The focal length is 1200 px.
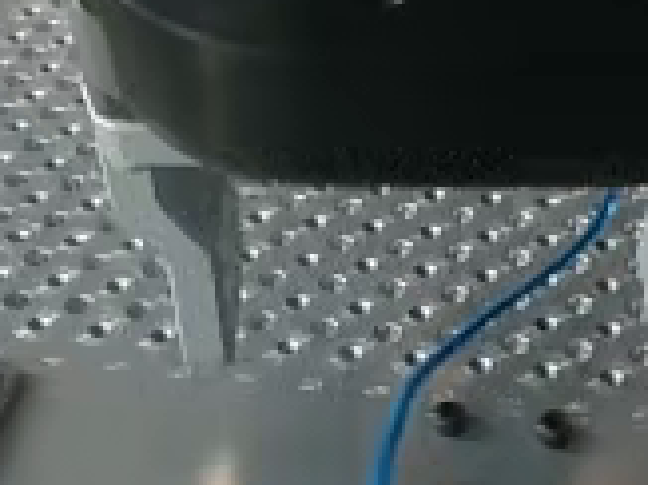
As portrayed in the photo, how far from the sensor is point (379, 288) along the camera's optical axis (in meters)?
0.395

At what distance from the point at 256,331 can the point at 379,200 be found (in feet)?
0.253

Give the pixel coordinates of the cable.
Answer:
[407, 407]

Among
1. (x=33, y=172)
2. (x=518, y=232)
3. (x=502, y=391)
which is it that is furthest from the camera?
(x=33, y=172)

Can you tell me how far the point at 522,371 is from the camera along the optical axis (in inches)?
14.40

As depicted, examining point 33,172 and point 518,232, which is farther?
point 33,172

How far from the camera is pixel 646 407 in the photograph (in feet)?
1.165

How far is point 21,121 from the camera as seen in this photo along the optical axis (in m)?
0.466

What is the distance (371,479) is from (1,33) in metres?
0.275

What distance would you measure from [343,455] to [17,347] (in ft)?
0.360

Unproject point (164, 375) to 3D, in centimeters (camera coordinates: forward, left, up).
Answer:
(36.7, 4.8, -4.1)

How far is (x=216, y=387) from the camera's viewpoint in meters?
0.363

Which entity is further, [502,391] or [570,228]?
[570,228]

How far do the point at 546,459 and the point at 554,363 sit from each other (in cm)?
3.7

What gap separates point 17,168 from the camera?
444mm

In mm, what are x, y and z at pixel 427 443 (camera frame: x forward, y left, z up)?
(346, -30, -58)

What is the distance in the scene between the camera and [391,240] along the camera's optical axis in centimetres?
41.2

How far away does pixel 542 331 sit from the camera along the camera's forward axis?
0.378 meters
